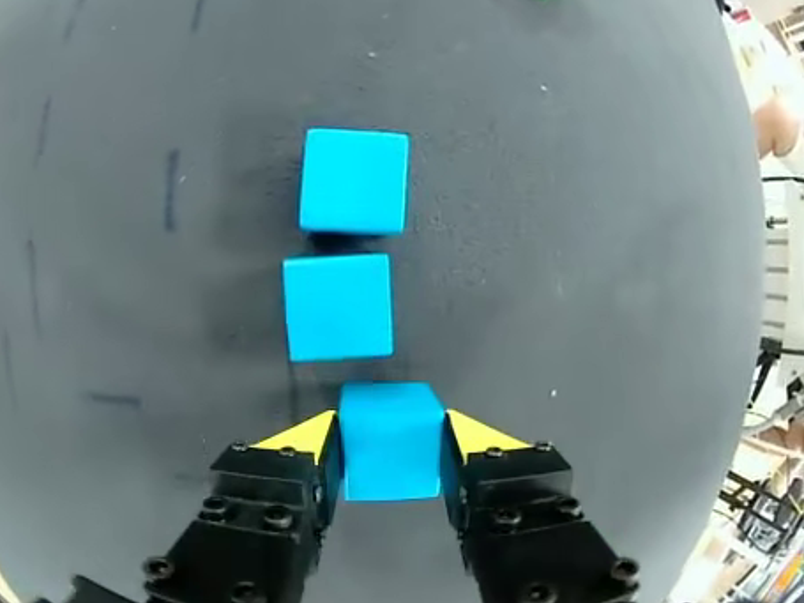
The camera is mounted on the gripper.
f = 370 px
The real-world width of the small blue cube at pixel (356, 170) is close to 3.0 cm.
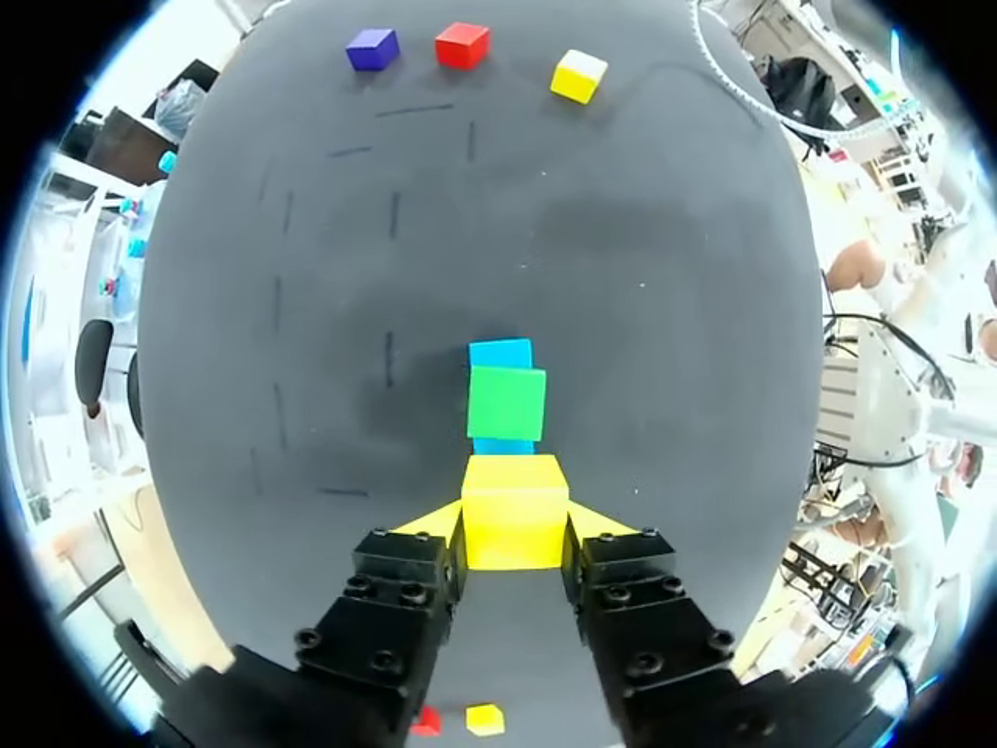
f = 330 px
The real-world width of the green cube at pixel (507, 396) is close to 3.0 cm.
